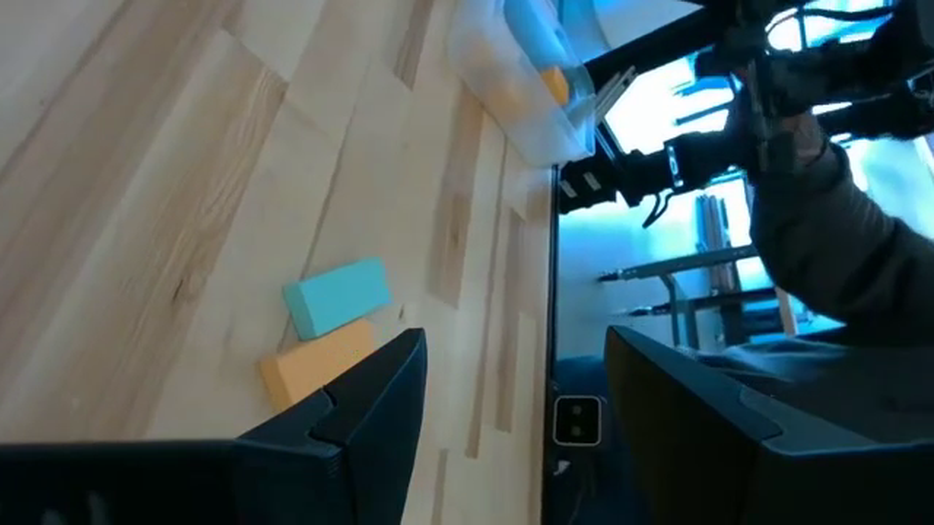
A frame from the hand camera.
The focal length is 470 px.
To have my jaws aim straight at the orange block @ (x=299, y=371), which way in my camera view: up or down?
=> The answer is down.
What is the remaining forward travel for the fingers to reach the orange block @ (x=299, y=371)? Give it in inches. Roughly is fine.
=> 4 in or so.
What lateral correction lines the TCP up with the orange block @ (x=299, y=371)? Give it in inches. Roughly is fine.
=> Around 4 in to the left.
